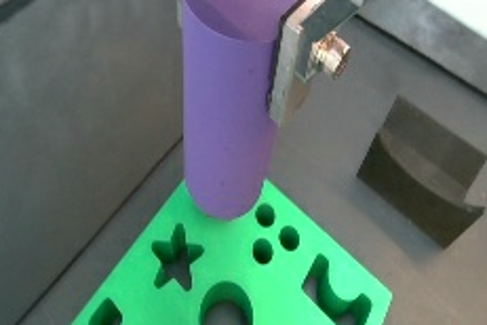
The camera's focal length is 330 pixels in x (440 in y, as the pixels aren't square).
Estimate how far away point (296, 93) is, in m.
0.130
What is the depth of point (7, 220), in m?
0.352
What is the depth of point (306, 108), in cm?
50.0
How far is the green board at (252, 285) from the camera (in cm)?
33.4
